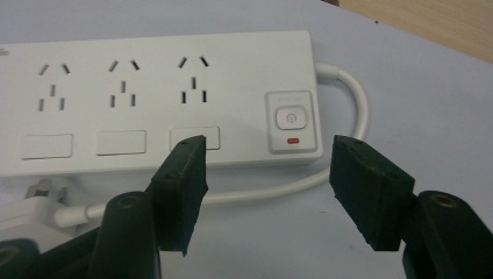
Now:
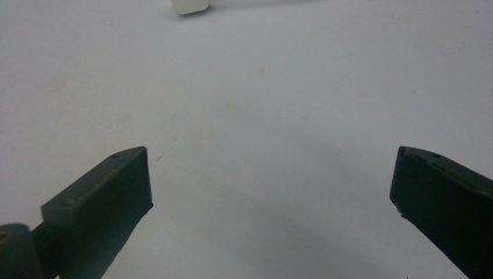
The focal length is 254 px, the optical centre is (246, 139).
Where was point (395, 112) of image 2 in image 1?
out of view
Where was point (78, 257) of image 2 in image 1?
on the gripper
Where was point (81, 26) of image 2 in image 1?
out of view
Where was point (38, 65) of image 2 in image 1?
out of view
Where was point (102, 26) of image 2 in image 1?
out of view
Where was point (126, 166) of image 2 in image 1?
on the gripper
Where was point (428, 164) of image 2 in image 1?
on the gripper
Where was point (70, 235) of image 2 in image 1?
on the gripper
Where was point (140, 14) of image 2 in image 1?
out of view
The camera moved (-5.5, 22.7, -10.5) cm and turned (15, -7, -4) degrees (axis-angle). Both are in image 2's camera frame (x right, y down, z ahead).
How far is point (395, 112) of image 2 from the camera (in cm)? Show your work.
Match in image 1: out of view, so can't triangulate
Depth by eye ≈ 18.9 cm
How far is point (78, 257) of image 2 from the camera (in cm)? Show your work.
Match in image 1: it moves with the camera, so can't triangulate
Depth by eye ≈ 5.9 cm
